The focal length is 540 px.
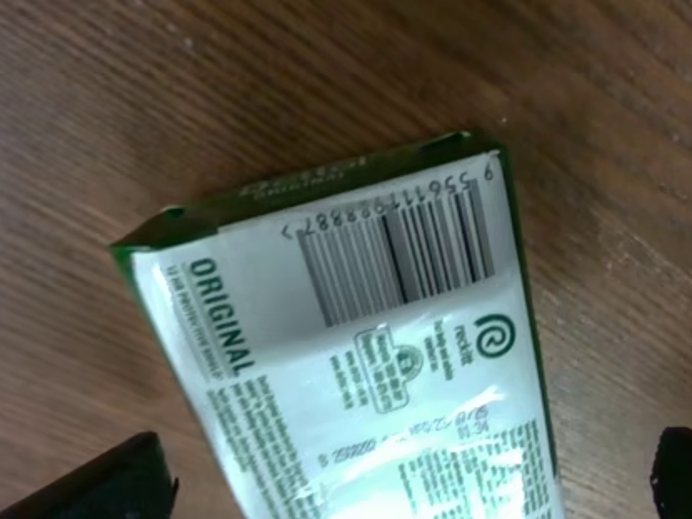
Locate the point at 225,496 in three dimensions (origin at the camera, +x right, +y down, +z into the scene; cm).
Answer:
(-2.5, 5.1, 11.9)

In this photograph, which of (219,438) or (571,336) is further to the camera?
(571,336)

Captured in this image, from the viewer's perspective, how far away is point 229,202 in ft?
0.285

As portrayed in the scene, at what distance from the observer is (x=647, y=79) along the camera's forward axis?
0.094 meters

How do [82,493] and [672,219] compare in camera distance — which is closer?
[82,493]

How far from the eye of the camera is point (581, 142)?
0.318 feet

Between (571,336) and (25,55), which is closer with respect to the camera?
(25,55)

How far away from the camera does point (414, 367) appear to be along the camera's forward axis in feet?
0.258

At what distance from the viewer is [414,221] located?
0.072 meters

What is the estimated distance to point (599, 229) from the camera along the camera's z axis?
10.3 cm

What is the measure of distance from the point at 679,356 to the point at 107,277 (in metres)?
0.120

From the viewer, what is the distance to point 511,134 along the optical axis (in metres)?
0.096

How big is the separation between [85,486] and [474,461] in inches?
2.22

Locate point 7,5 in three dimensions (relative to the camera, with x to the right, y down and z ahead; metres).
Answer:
(-0.049, -0.037, 0.087)

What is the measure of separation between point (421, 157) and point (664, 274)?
6.4 cm

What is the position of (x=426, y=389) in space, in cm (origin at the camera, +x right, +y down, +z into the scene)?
(1.2, 1.9, 8.0)

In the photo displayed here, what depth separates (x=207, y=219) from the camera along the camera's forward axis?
8.0cm

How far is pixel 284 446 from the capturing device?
0.082 m

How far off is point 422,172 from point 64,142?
0.196 ft

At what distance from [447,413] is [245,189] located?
0.049m
